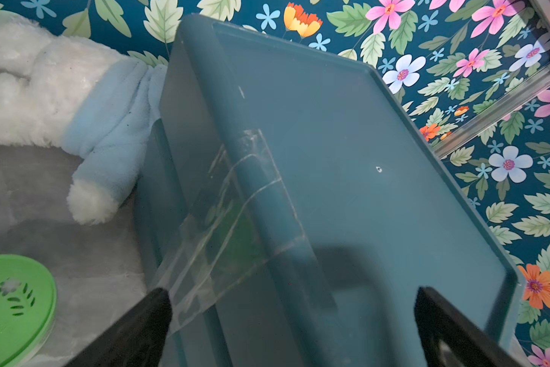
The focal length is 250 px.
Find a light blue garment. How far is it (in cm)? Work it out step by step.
Pixel: (109, 129)
Edges: (91, 181), (135, 59)
Size in the image = sqrt((135 - 91)^2 + (181 - 59)^2) = 130 px
True size ≈ 12.4 cm
Depth = focal length * true size / size in the image = 250 * 12.4 / 130 = 23.8 cm
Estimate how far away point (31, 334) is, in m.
0.160
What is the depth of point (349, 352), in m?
0.081
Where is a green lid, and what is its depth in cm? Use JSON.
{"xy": [1, 290], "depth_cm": 16.2}
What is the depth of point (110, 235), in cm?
25.2
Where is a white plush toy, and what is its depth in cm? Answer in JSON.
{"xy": [72, 95], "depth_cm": 22.4}
